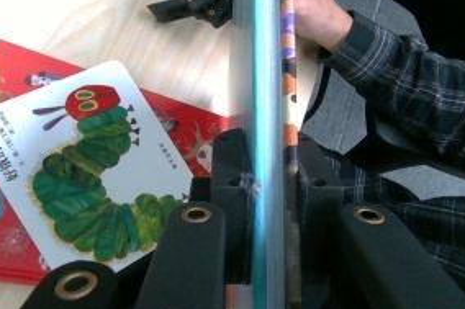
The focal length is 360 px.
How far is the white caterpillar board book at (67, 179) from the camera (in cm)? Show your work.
Physical size ~ 12.8 cm
Edges: (15, 212), (160, 123)
Apparent size = sqrt((160 - 15)**2 + (212 - 123)**2) = 170 px
Depth = focal length * physical size / apparent size = 360 * 12.8 / 170 = 27.1 cm
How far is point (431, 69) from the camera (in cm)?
40.3
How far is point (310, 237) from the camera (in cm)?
7.9
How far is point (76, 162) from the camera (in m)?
0.272
